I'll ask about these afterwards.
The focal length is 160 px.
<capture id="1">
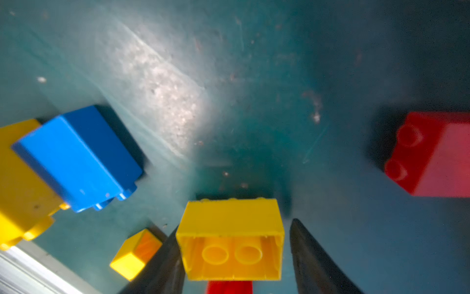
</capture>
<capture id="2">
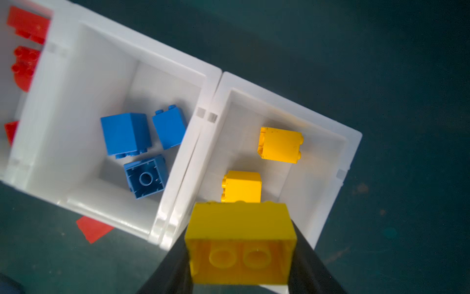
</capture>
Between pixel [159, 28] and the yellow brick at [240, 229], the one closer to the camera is the yellow brick at [240, 229].
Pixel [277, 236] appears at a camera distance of 69 millimeters.
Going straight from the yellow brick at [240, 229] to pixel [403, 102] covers 266 millimeters.
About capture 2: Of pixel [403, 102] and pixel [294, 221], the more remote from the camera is pixel [403, 102].
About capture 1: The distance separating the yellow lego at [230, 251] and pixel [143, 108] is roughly 78 millimeters.
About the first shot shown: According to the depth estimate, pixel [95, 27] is 66 millimeters from the camera.
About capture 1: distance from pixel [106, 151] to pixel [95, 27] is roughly 48 millimeters
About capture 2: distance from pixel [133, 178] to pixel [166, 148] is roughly 42 millimeters
